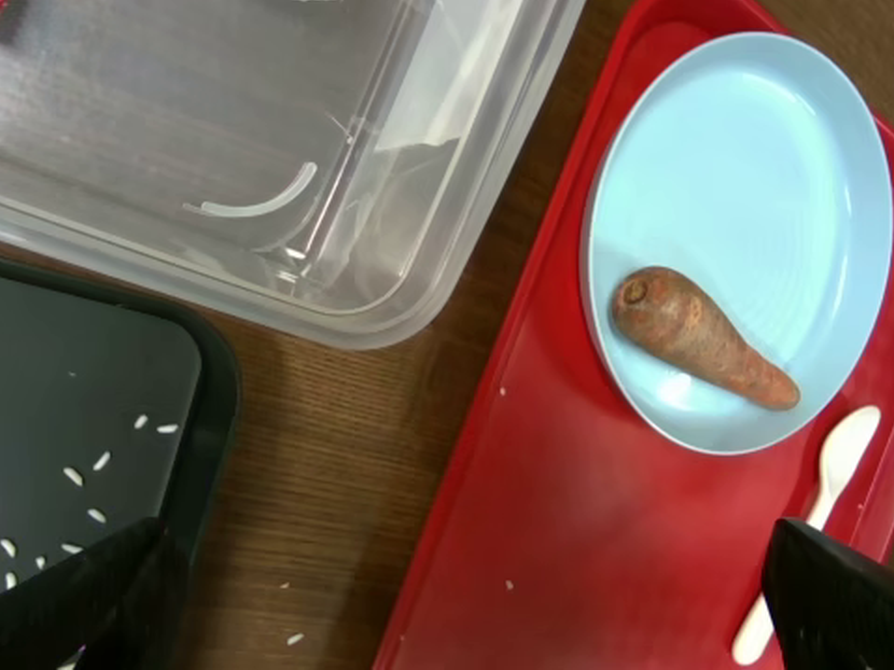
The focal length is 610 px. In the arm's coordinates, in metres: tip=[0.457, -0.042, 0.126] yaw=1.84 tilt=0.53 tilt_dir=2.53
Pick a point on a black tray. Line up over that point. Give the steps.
Black tray: pixel (64, 372)
Where the gripper would land: (315, 384)
Gap right in the image ≈ -0.076 m
Gap up in the image ≈ 0.010 m
Image right, in the arm's axes = (cos(yaw), sin(yaw)) = (cos(1.84), sin(1.84)) = (-0.266, 0.964)
Image up, in the arm's axes = (-sin(yaw), cos(yaw)) = (-0.964, -0.266)
Move = gap right * image right + gap up * image up = -0.076 * (-0.266, 0.964) + 0.010 * (-0.964, -0.266) = (0.011, -0.076) m
Target = tip + move = (0.457, -0.042) + (0.011, -0.076) = (0.468, -0.118) m
Distance to move = sqrt(0.011^2 + (-0.076)^2) = 0.077 m
Lined up before moving (within 0.02 m)? 0.077 >= 0.02, so no
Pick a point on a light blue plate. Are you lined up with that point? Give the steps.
Light blue plate: pixel (754, 167)
Where the gripper would land: (315, 384)
Gap right in the image ≈ 0.204 m
Gap up in the image ≈ 0.090 m
Image right, in the arm's axes = (cos(yaw), sin(yaw)) = (cos(1.84), sin(1.84)) = (-0.266, 0.964)
Image up, in the arm's axes = (-sin(yaw), cos(yaw)) = (-0.964, -0.266)
Move = gap right * image right + gap up * image up = 0.204 * (-0.266, 0.964) + 0.090 * (-0.964, -0.266) = (-0.141, 0.173) m
Target = tip + move = (0.457, -0.042) + (-0.141, 0.173) = (0.316, 0.131) m
Distance to move = sqrt((-0.141)^2 + 0.173^2) = 0.223 m
Lined up (within 0.02 m)? 0.223 >= 0.02, so no
